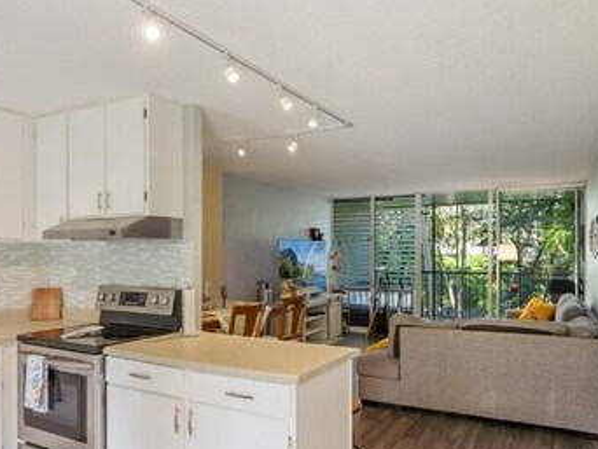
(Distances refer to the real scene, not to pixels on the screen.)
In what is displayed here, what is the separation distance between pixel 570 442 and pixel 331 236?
5890 mm

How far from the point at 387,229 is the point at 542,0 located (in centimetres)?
669

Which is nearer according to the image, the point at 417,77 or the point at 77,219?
the point at 417,77

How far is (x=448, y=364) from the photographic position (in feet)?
12.4

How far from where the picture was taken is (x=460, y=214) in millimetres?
7965

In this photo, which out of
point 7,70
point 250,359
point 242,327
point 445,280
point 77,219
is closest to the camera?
point 250,359

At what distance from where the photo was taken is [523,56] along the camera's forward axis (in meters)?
2.40

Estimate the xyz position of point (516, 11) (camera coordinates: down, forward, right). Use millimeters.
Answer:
(-855, 1957, 891)

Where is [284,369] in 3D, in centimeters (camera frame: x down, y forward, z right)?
(65, 200, -6)

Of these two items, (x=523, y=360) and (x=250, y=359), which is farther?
(x=523, y=360)

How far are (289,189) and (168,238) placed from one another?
4.47 metres

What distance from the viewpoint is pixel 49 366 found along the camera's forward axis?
8.78 ft

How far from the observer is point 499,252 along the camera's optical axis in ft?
23.7

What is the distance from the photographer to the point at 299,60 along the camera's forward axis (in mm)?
2453

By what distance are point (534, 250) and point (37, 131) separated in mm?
6859

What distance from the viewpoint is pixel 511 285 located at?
737 cm

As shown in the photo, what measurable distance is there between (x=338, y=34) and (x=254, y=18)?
0.38 meters

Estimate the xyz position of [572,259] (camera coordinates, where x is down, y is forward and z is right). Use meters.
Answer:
(0.58, 7.09, 4.26)

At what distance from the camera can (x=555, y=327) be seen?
358 centimetres

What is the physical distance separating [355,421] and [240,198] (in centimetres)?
370

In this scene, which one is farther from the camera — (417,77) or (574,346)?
(574,346)

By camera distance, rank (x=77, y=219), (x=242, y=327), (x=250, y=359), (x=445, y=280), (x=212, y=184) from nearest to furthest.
(x=250, y=359), (x=77, y=219), (x=242, y=327), (x=212, y=184), (x=445, y=280)

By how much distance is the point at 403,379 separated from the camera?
3976mm
